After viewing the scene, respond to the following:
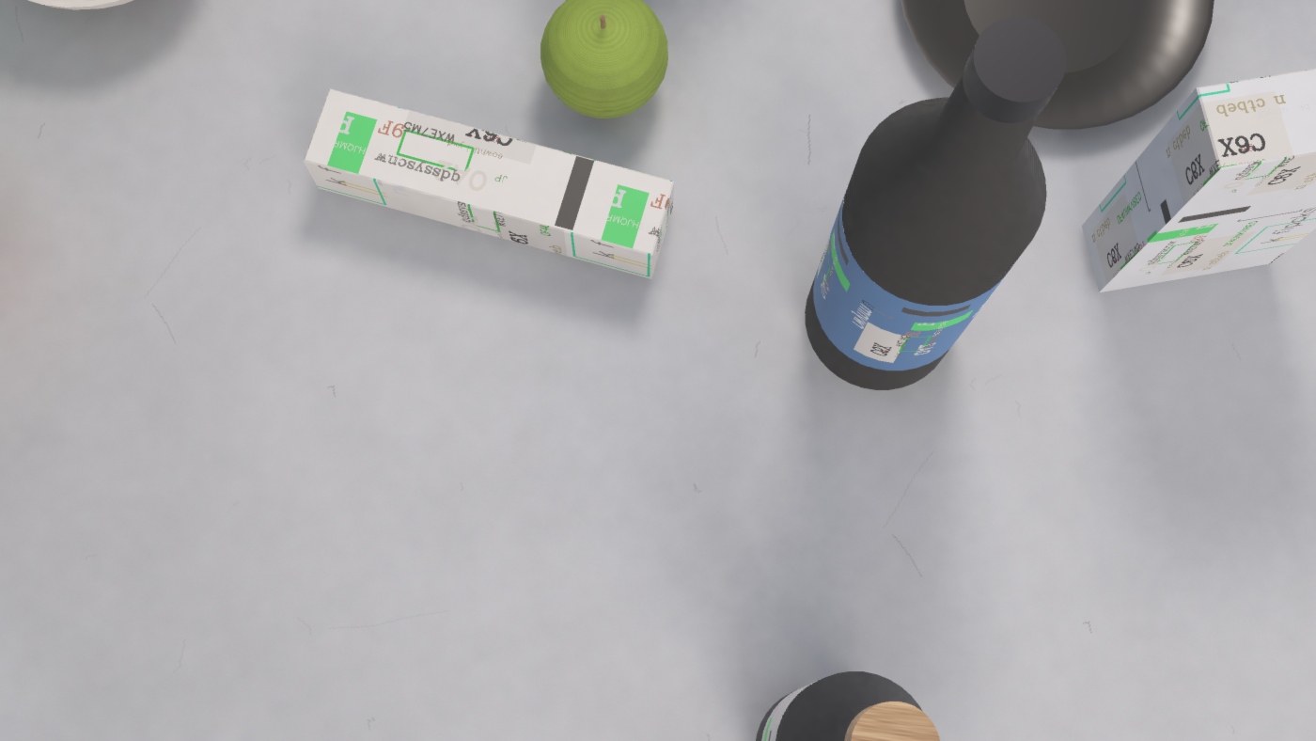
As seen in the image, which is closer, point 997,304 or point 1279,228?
point 1279,228

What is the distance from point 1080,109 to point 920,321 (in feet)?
0.709

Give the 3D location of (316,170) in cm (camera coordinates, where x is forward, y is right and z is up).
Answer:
(77.5, -17.1, 10.0)

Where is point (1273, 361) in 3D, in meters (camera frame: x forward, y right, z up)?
(0.787, 0.312, 0.005)

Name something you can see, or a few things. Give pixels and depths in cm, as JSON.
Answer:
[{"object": "box", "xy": [1214, 186], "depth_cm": 65.0}]

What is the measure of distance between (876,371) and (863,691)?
8.05 inches

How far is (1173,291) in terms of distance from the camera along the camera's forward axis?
0.796 metres

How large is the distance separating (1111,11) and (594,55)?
28.5 cm

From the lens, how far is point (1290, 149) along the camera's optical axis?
631mm

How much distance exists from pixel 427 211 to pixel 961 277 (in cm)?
30.4

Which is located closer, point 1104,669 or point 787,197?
point 1104,669

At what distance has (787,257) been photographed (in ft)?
2.617

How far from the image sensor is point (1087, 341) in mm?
789

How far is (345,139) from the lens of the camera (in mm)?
769

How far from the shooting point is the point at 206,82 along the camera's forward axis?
817mm

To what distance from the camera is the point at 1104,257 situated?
30.64 inches

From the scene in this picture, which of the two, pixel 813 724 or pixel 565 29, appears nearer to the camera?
pixel 813 724

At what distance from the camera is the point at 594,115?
0.787 meters
